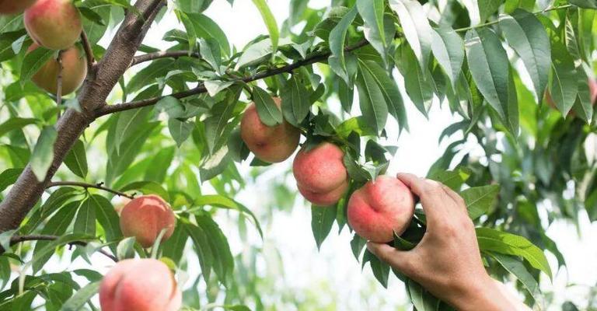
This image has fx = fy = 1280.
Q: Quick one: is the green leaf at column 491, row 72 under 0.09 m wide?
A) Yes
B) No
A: A
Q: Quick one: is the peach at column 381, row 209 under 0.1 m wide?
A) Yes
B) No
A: A
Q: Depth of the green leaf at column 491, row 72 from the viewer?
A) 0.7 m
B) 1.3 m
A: B
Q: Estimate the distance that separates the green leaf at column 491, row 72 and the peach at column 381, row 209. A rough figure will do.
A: 0.2 m
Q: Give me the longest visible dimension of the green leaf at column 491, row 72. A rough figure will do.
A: 0.1 m
